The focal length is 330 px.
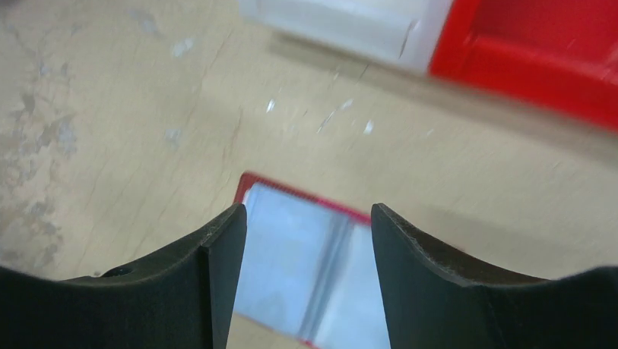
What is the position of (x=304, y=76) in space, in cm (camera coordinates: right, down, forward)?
(-0.3, -6.8, 22.9)

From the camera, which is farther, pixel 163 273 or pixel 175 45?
pixel 175 45

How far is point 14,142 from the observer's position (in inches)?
11.96

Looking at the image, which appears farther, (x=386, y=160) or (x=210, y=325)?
(x=386, y=160)

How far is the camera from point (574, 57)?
0.18 metres

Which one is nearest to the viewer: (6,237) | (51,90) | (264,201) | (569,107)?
(569,107)

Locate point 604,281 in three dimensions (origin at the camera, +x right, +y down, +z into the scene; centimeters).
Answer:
(3.2, 1.2, 3.5)

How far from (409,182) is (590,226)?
0.10 metres

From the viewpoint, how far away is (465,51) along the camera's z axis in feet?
0.52

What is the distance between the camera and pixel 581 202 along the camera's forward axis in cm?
18.8

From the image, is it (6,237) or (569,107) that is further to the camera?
(6,237)

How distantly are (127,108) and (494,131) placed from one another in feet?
0.89

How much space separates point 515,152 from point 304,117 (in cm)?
13.4

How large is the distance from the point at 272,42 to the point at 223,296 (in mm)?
182

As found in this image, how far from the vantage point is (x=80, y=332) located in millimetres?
48

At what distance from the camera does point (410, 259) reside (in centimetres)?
9.1

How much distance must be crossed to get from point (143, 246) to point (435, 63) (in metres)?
0.25

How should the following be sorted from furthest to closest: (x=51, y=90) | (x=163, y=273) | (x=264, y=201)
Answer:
(x=51, y=90)
(x=264, y=201)
(x=163, y=273)

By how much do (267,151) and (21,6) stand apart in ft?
0.88

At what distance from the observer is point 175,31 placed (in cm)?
25.4

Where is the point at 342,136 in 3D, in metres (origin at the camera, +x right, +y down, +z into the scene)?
(0.023, -0.026, 0.223)

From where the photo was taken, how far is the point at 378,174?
0.22 m

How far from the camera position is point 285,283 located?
0.764 ft
